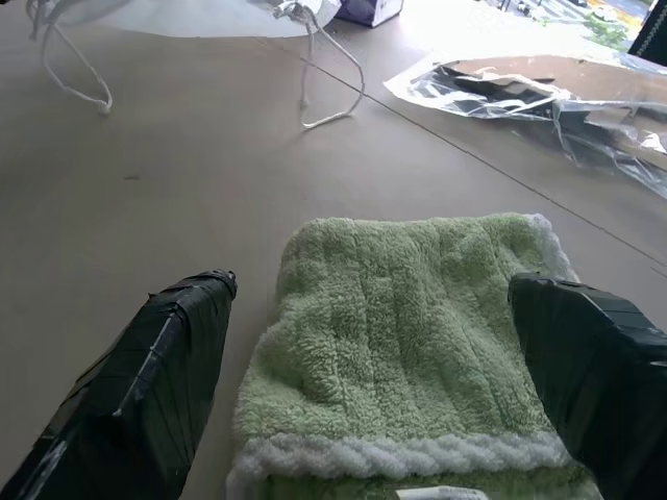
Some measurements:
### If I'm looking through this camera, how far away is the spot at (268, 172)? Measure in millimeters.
about 256 millimeters

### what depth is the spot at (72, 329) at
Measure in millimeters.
about 171 millimeters

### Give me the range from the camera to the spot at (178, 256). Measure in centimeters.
about 20.3 centimeters

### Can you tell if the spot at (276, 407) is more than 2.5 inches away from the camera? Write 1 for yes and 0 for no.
1

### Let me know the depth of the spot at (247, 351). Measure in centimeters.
about 17.0 centimeters

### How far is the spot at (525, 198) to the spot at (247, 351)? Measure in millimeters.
about 201 millimeters

